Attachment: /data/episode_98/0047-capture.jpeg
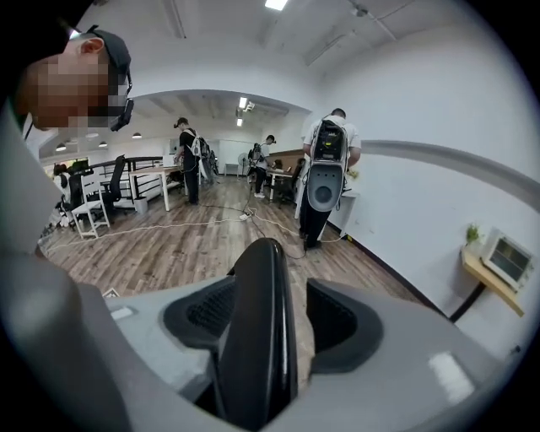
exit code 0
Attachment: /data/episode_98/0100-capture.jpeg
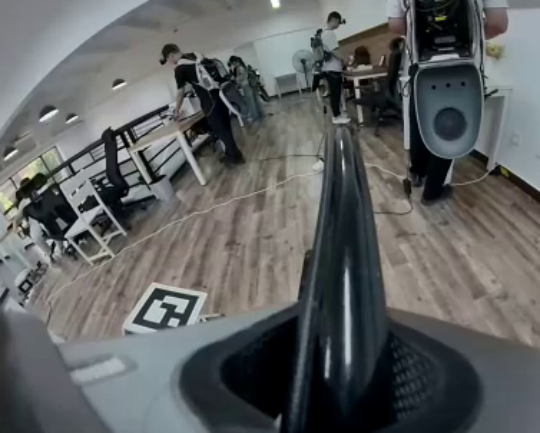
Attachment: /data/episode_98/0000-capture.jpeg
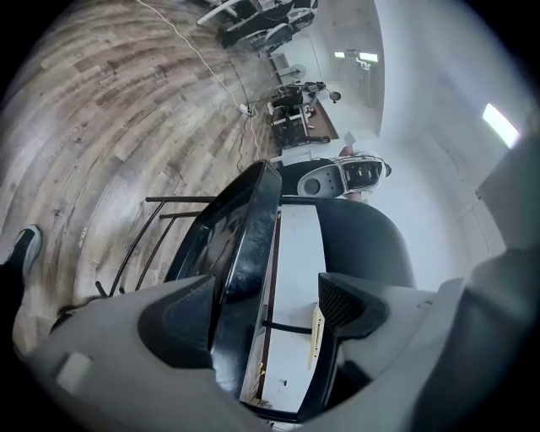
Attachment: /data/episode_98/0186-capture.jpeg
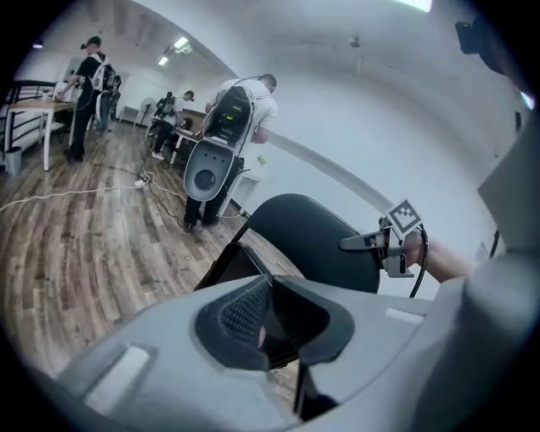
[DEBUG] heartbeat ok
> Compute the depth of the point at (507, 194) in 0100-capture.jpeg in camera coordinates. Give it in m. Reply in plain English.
The scene depth at the point at (507, 194) in 0100-capture.jpeg is 0.99 meters.
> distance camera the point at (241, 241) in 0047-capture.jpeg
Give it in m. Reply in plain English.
In camera coordinates, the point at (241, 241) in 0047-capture.jpeg has a depth of 1.56 meters.
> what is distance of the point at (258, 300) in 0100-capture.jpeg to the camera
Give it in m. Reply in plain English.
The point at (258, 300) in 0100-capture.jpeg sits 1.25 meters from the camera.
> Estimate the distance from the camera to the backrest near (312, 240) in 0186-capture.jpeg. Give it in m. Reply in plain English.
Measured from the camera, the backrest near (312, 240) in 0186-capture.jpeg is 0.32 meters away.
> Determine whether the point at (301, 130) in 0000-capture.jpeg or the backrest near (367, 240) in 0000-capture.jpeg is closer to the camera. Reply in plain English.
The nearer to the camera, of the point at (301, 130) in 0000-capture.jpeg and the backrest near (367, 240) in 0000-capture.jpeg, is the backrest near (367, 240) in 0000-capture.jpeg.
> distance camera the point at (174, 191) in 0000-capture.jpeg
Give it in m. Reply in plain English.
From where the picture was taken, the point at (174, 191) in 0000-capture.jpeg is about 0.67 meters away.
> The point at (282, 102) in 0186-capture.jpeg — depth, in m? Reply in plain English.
The depth of the point at (282, 102) in 0186-capture.jpeg is 1.81 meters.
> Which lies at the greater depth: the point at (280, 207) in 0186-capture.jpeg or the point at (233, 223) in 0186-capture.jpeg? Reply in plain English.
As for the point at (280, 207) in 0186-capture.jpeg and the point at (233, 223) in 0186-capture.jpeg, the farther away is the point at (233, 223) in 0186-capture.jpeg.
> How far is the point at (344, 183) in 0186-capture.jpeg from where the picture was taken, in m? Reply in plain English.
Relative to the camera, the point at (344, 183) in 0186-capture.jpeg sits at a depth of 1.62 meters.
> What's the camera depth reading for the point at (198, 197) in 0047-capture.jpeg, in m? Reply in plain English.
Measured from the camera, the point at (198, 197) in 0047-capture.jpeg is 2.53 meters away.
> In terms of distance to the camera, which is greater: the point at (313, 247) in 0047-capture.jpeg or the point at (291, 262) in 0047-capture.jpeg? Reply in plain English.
For the point at (313, 247) in 0047-capture.jpeg versus the point at (291, 262) in 0047-capture.jpeg, the deeper object is the point at (313, 247) in 0047-capture.jpeg.
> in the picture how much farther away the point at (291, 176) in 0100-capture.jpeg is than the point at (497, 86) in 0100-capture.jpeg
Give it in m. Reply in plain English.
With the point at (497, 86) in 0100-capture.jpeg set to zero depth, the point at (291, 176) in 0100-capture.jpeg sits at 1.48 meters.
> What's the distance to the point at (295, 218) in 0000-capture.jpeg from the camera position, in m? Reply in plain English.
The range from the camera to the point at (295, 218) in 0000-capture.jpeg is 2.17 meters.
